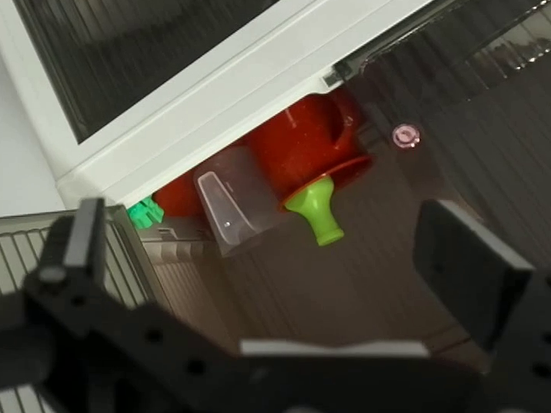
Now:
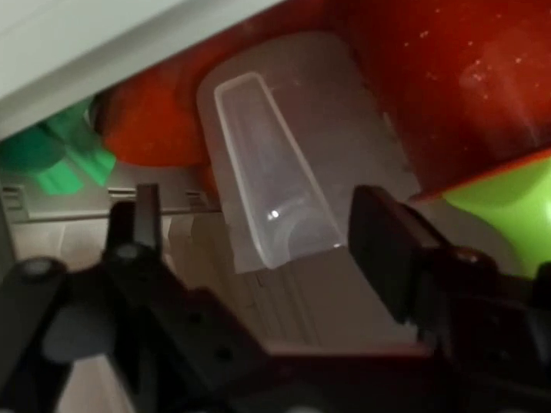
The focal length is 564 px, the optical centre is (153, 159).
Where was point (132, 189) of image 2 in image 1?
[170, 228]
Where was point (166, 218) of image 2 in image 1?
[187, 244]
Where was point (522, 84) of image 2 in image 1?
[297, 165]
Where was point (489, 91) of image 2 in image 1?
[289, 168]
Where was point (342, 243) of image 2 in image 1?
[258, 230]
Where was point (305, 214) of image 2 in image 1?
[241, 221]
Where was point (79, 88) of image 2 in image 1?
[155, 187]
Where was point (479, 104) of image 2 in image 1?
[287, 173]
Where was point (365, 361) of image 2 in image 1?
on the gripper
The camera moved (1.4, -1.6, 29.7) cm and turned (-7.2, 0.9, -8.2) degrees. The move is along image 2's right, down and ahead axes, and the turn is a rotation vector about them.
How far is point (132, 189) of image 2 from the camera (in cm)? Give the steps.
Same point in image 1: (170, 228)
Lens distortion: small
Corrected for the turn = (170, 228) rotated by (7.2, -0.9, 8.2) degrees = (156, 158)
Shift in y = 158 - 189 = -31 px
Pixels from centre = 158 - 159 = -1 px
Depth = (focal length * move down - pixels from centre * move ahead) / shift = (564 * (-1.6) - (-1) * 29.7) / (-31) = (-902.4 - (-29.7)) / (-31) = -872.7 / (-31) = 28.2 cm
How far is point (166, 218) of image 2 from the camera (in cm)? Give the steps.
Same point in image 1: (187, 244)
Lens distortion: small
Corrected for the turn = (187, 244) rotated by (7.2, -0.9, 8.2) degrees = (171, 176)
Shift in y = 176 - 218 = -42 px
Pixels from centre = 176 - 159 = 17 px
Depth = (focal length * move down - pixels from centre * move ahead) / shift = (564 * (-1.6) - 17 * 29.7) / (-42) = (-902.4 - 504.9) / (-42) = -1407.3 / (-42) = 33.5 cm
